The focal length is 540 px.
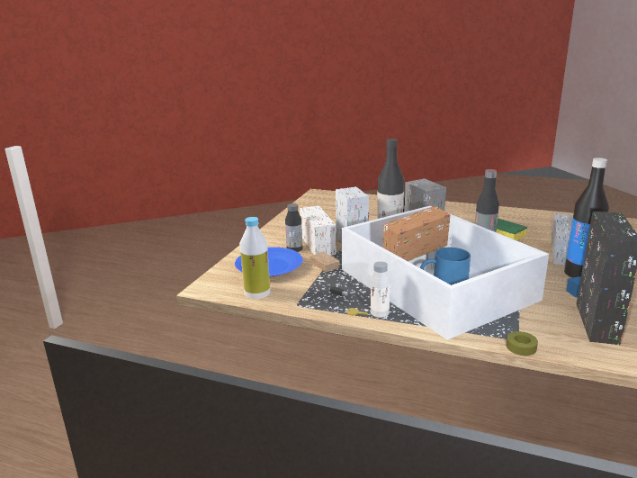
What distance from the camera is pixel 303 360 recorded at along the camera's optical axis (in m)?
2.67

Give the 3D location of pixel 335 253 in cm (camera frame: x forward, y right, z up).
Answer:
(154.3, 4.7, -4.1)

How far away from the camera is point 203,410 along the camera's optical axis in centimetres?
90.7

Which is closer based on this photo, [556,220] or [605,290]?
[605,290]

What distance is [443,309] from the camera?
112.7 cm

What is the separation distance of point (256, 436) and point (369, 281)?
1.839 ft

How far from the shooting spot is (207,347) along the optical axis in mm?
2803

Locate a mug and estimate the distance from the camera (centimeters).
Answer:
[450,268], 128.4 centimeters

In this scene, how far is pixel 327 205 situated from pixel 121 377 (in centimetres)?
111.2

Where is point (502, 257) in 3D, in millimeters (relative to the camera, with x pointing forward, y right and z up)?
(1339, 454, -45)

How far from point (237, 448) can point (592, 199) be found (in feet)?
3.23

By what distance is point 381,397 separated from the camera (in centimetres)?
240.4

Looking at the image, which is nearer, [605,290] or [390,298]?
[605,290]

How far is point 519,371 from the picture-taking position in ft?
8.36

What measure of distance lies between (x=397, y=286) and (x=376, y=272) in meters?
0.08

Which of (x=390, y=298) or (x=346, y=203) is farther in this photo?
(x=346, y=203)

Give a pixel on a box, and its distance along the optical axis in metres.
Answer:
(325, 262), 1.452 metres

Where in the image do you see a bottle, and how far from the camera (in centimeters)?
[488,202], 147.7 centimeters

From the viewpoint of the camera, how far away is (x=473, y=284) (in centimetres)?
112.5

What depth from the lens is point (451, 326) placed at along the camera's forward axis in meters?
1.13
